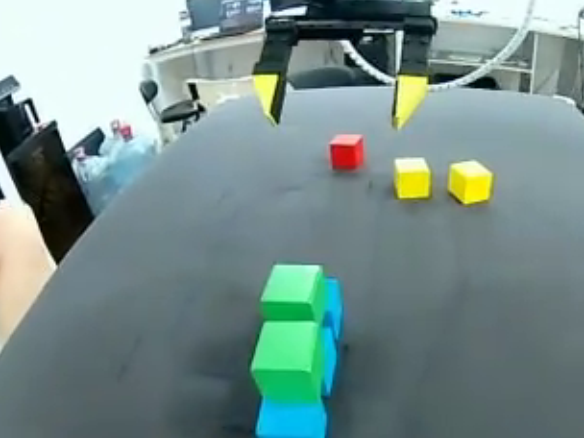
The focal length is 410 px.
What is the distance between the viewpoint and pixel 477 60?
94.65 inches

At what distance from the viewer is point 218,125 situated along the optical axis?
2.251 feet

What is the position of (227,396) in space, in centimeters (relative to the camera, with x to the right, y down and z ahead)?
(-4.4, 10.9, 23.7)

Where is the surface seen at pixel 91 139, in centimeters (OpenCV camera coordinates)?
(-120.2, -52.5, 218.1)

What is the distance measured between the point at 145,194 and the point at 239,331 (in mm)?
302

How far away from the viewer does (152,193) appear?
513mm

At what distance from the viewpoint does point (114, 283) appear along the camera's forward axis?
1.202 feet

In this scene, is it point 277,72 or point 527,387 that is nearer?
point 527,387

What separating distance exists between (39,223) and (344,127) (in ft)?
5.79

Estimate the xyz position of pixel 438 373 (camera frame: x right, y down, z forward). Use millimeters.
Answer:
(88, 93, 220)

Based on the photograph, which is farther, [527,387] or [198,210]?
[198,210]

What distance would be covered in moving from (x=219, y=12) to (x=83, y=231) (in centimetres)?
181.2

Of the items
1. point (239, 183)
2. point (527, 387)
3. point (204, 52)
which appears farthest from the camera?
point (204, 52)

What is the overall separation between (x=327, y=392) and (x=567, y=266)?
0.732 ft

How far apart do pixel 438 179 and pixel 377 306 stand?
0.645 feet

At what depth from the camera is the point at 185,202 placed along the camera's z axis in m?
0.47

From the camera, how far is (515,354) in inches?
8.56

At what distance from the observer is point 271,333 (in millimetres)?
197

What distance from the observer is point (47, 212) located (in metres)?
1.76

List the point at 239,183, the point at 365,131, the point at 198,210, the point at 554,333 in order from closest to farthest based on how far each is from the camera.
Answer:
the point at 554,333 < the point at 198,210 < the point at 239,183 < the point at 365,131

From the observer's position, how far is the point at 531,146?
46.0 cm

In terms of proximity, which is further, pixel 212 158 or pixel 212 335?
pixel 212 158

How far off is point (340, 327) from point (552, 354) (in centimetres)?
14.6
